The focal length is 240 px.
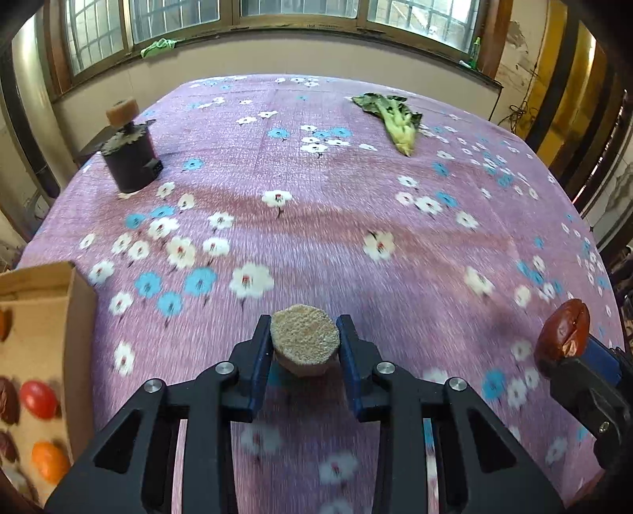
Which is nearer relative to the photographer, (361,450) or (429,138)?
(361,450)

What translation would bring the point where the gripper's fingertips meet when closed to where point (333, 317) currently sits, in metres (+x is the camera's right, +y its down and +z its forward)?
(0.017, -0.001, 0.009)

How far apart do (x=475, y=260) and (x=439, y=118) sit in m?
0.345

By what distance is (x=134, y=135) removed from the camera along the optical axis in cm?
17.0

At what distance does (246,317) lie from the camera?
0.138 meters

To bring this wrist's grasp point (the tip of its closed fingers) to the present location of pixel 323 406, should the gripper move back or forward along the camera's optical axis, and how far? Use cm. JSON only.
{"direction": "back", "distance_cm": 1.9}

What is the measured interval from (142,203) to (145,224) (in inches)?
1.33

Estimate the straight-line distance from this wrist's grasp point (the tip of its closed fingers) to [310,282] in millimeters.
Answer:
30

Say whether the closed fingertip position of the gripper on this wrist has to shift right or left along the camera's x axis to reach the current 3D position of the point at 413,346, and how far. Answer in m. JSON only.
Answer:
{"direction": "right", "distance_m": 0.066}

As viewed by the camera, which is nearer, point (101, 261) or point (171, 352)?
point (171, 352)

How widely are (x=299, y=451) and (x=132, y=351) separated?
116mm

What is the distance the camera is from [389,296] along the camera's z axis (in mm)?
148

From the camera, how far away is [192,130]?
0.269 metres

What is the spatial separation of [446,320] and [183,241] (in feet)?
0.633

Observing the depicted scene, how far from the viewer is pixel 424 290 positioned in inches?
5.92

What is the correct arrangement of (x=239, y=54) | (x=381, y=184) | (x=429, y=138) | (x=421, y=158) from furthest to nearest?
(x=239, y=54) → (x=429, y=138) → (x=421, y=158) → (x=381, y=184)

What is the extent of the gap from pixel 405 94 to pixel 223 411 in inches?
22.61

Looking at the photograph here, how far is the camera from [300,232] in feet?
0.563

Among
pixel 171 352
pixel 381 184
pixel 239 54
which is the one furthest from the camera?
pixel 239 54

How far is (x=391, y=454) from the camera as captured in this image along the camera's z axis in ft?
0.143

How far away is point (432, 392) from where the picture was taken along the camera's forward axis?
6.7 centimetres

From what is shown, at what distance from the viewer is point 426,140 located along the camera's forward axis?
28.3cm

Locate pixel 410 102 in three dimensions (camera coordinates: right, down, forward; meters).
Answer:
(0.212, -0.313, 0.378)

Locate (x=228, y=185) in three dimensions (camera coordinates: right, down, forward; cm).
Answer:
(-6.6, -6.4, 19.8)

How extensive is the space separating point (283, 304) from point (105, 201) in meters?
0.223

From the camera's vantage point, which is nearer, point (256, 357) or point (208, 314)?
point (256, 357)

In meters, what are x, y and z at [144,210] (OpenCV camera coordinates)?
(-0.144, -0.044, 0.182)
